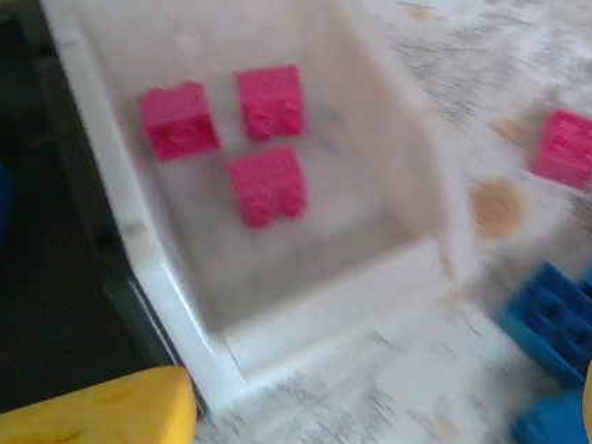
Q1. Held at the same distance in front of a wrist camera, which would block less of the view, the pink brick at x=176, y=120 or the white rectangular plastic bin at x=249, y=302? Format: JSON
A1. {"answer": "the pink brick"}

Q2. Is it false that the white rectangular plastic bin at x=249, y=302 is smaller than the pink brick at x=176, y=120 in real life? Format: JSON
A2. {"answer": "yes"}

